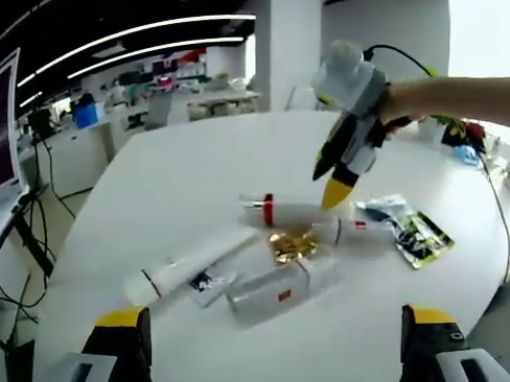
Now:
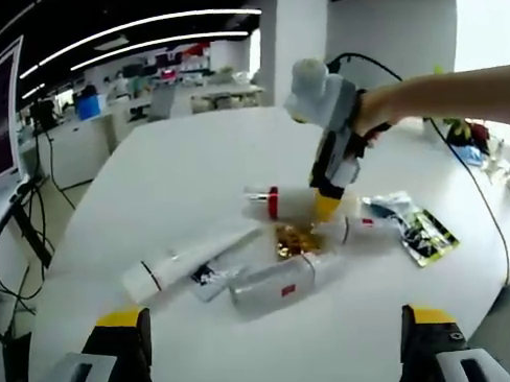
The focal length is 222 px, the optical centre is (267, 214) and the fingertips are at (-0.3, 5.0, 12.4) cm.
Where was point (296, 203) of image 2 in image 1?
[291, 209]
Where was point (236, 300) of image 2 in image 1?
[235, 308]
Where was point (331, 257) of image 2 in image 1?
[325, 261]
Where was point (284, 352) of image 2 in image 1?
[281, 355]
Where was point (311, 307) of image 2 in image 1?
[309, 311]
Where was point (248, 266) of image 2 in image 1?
[244, 273]
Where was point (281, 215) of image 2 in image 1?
[276, 222]
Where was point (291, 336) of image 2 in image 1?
[287, 340]
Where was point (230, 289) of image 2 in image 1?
[227, 297]
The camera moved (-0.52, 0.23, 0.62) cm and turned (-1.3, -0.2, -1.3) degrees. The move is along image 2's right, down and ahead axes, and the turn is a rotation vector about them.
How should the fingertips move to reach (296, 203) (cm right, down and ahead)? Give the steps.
In image 1: (291, 209)
Lens distortion: small
Without the rotation = (291, 209) rotated by (1.3, 0.2, 1.3) degrees = (292, 205)
Disparity in x = 292 - 296 = -4 px, too small to triangulate
Depth ~ 29.7 cm
Right of the camera ~ 3.8 cm
Down from the camera ~ -1.6 cm
Offset = (right, down, depth) - fingertips = (3.8, -1.6, 29.7) - (-0.3, 5.0, 12.4) = (4.1, -6.6, 17.3) cm
If I closed now, would that point be between the fingertips? no
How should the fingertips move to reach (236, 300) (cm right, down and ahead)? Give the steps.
In image 1: (235, 308)
Lens distortion: small
Without the rotation = (235, 308) rotated by (1.3, 0.2, 1.3) degrees = (234, 301)
Disparity in x = 234 - 236 = -2 px, too small to triangulate
Depth ~ 19.3 cm
Right of the camera ~ -2.9 cm
Down from the camera ~ 7.9 cm
Offset = (right, down, depth) - fingertips = (-2.9, 7.9, 19.3) - (-0.3, 5.0, 12.4) = (-2.6, 2.9, 6.9) cm
If I closed now, would that point be between the fingertips? no
